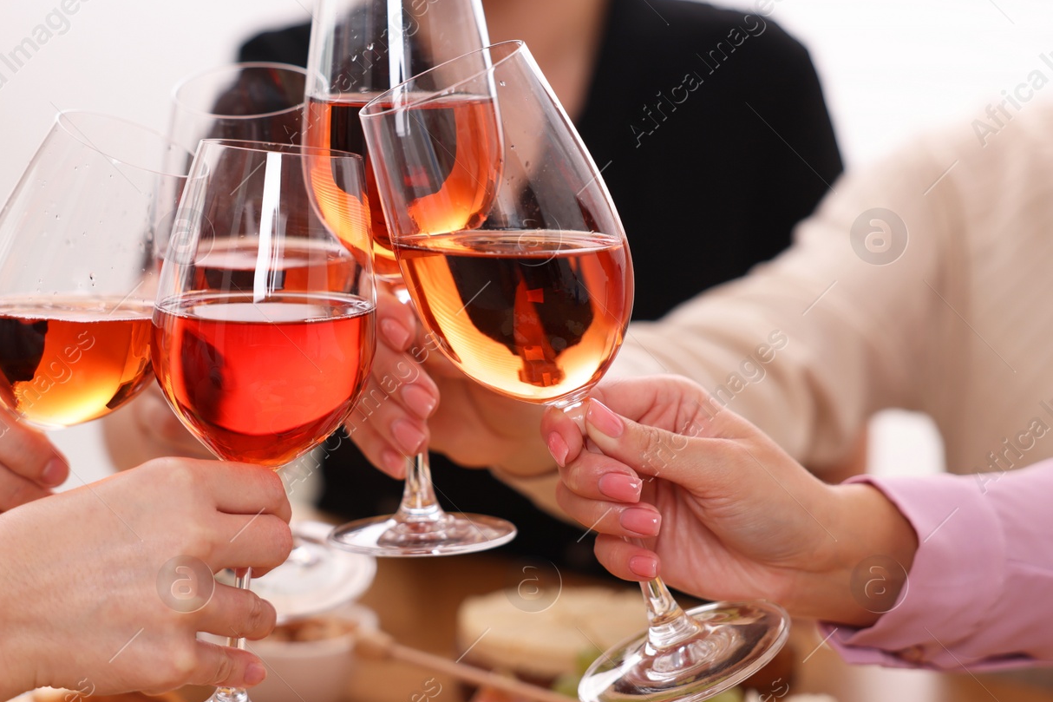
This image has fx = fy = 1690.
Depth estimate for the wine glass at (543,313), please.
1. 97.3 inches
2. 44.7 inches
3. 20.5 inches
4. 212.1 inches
3.

